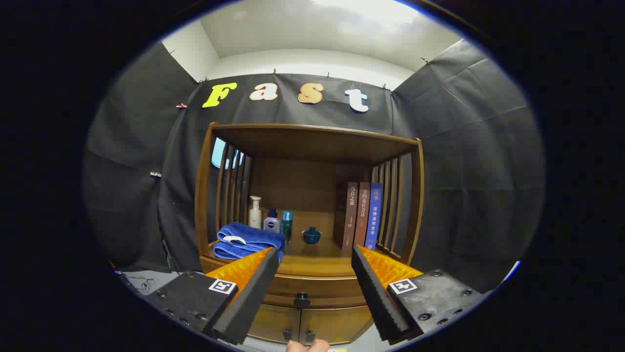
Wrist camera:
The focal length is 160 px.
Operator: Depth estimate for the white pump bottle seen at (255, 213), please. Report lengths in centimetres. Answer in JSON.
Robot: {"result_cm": 52.7}
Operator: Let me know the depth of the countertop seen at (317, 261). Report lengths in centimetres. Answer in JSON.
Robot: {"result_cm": 40.0}
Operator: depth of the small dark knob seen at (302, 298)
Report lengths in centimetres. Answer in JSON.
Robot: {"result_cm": 29.2}
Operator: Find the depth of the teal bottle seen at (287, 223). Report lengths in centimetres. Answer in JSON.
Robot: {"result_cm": 52.2}
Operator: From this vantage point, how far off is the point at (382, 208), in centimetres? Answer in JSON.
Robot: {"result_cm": 51.6}
